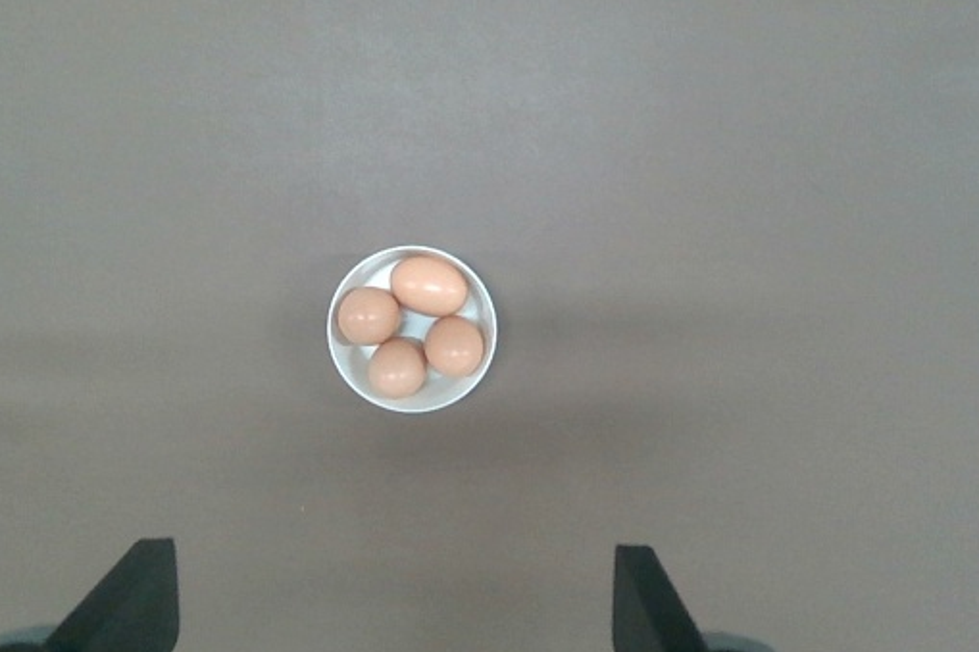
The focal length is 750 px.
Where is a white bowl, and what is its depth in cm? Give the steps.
Position in the image: (439, 393)
Edge pixels: (327, 329), (497, 329)
Size in the image = 497 - 327 = 170 px
Actual size ≈ 12.1 cm
Distance = focal length * actual size / size in the image = 750 * 12.1 / 170 = 53.4 cm
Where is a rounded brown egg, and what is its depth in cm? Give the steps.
Position in the image: (452, 341)
Edge pixels: (454, 316), (454, 376)
Size in the image = 376 - 316 = 60 px
Actual size ≈ 4.3 cm
Distance = focal length * actual size / size in the image = 750 * 4.3 / 60 = 53.8 cm
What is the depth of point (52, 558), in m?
0.603
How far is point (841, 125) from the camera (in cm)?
54.6
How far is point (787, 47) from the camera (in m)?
0.539
